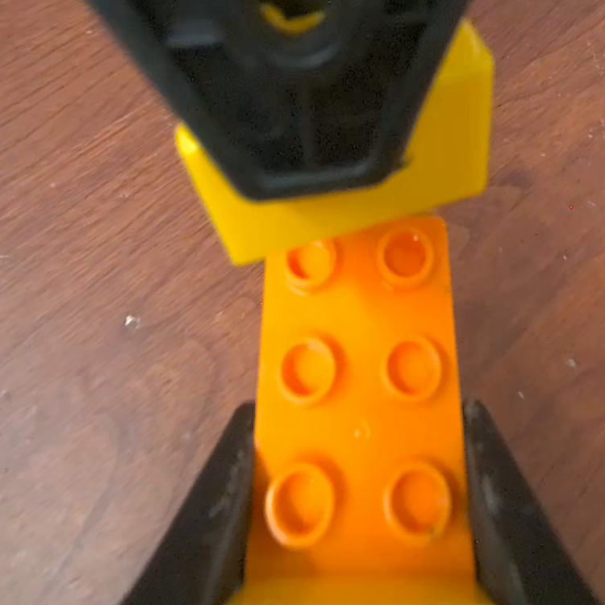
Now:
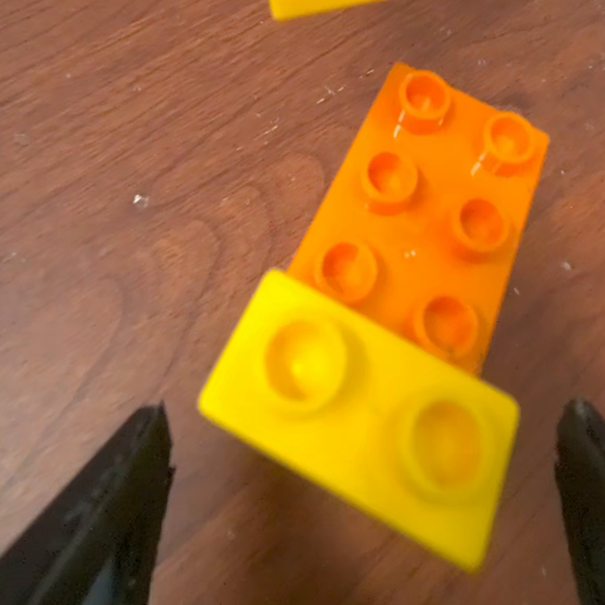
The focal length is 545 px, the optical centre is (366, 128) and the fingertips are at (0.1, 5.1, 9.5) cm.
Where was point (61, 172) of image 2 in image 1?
[50, 295]
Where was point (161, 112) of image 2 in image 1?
[150, 219]
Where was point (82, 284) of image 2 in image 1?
[76, 420]
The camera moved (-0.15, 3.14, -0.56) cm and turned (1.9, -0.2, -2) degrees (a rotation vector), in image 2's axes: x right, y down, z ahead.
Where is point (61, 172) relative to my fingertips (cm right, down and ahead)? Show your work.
Match in image 1: (50, 295)
Lens distortion: small
Without the rotation = (50, 295) rotated by (-1.9, 0.2, 2) degrees = (43, 303)
Shift in y = 303 − 172 = 131 px
Pixels from centre = 303 − 128 = 175 px
Depth = (focal length × move down − pixels from centre × move ahead) / shift = (545 × 3.14 − 175 × (-0.56)) / 131 = (1711.3 − (-98)) / 131 = 1809.3 / 131 = 13.8 cm
Right of the camera = (x − centre x) × depth / focal length = (61 − 366) × 13.8 / 545 = -7.7 cm
Down from the camera = (y − centre y) × depth / focal length = (172 − 128) × 13.8 / 545 = 1.1 cm
From the fingertips = (right, down, depth) − fingertips = (-7.7, 1.1, 13.8) − (0.1, 5.1, 9.5) = (-7.8, -4.0, 4.3) cm
Would closing now pinch that exact spot? no
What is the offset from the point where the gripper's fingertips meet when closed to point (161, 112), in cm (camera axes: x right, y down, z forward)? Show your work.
Match in image 1: (150, 219)
Lens distortion: small
Without the rotation = (150, 219) rotated by (-1.9, 0.2, 2) degrees = (148, 230)
Shift in y = 230 − 112 = 118 px
Pixels from centre = 230 − 128 = 102 px
Depth = (focal length × move down − pixels from centre × move ahead) / shift = (545 × 3.14 − 102 × (-0.56)) / 118 = (1711.3 − (-57.12)) / 118 = 1768.42 / 118 = 15.0 cm
Right of the camera = (x − centre x) × depth / focal length = (161 − 366) × 15.0 / 545 = -5.6 cm
Down from the camera = (y − centre y) × depth / focal length = (112 − 128) × 15.0 / 545 = -0.4 cm
From the fingertips = (right, down, depth) − fingertips = (-5.6, -0.4, 15.0) − (0.1, 5.1, 9.5) = (-5.7, -5.5, 5.5) cm
Would closing now pinch that exact spot? no
